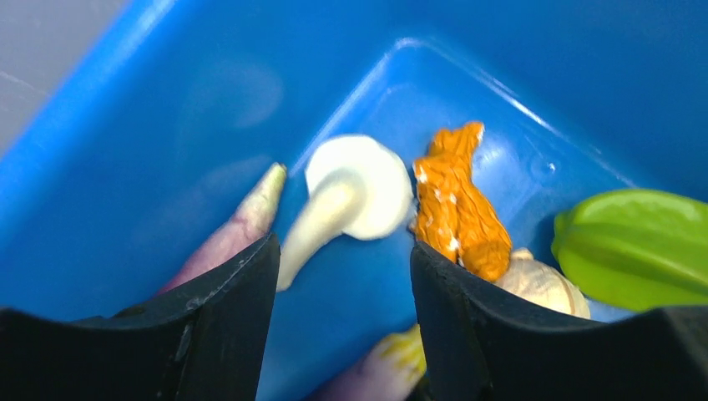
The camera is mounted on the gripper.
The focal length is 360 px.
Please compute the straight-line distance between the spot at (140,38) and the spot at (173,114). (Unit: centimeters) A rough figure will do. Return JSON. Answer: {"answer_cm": 3}
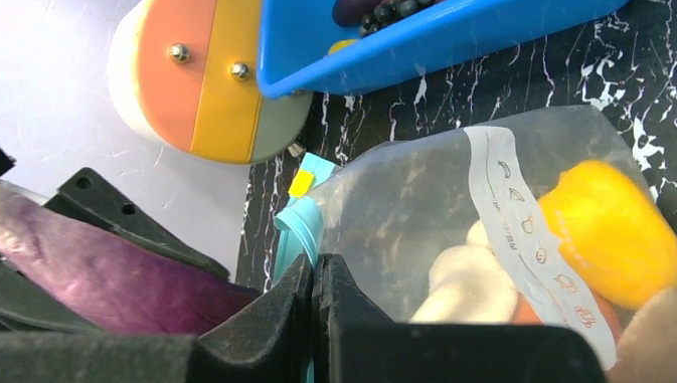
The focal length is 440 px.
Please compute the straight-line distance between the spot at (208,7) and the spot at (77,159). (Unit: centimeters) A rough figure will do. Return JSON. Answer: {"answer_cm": 33}
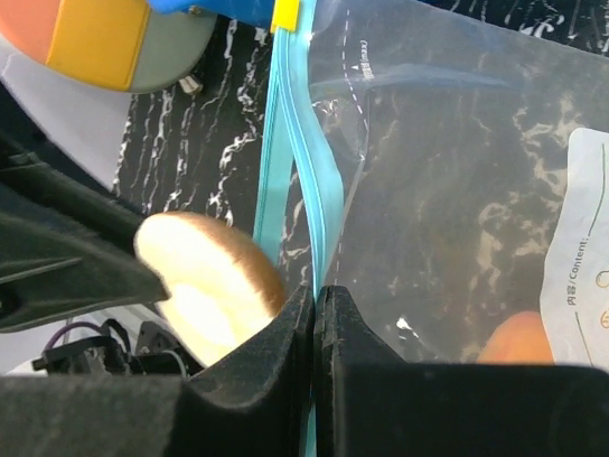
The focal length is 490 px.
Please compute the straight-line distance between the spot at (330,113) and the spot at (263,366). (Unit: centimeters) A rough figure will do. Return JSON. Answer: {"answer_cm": 12}
